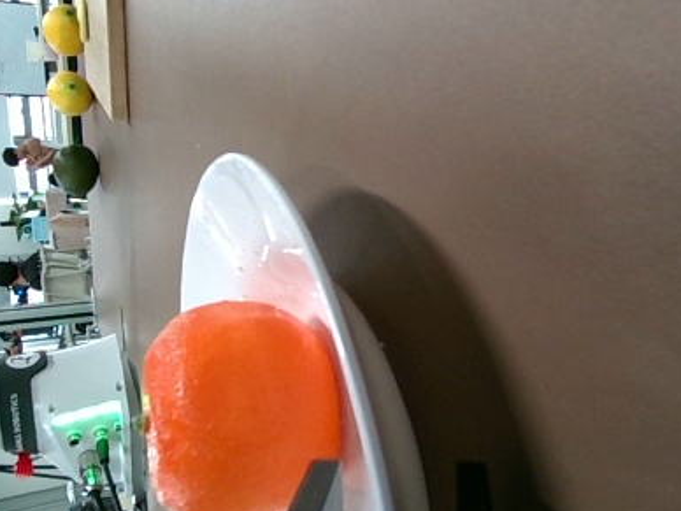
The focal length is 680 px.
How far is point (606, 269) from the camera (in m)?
0.121
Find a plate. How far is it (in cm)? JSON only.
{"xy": [250, 244], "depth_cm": 25.3}
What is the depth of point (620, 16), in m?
0.113
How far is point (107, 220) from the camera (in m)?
1.007
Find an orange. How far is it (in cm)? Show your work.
Location: (237, 374)
Opposite edges: (147, 419), (340, 406)
Span in pixels = sqrt((340 - 147)^2 + (419 - 406)^2) = 193 px
Physical span ≈ 5.8 cm
Distance = focal length * physical span / span in pixels = 680 * 5.8 / 193 = 20.4 cm
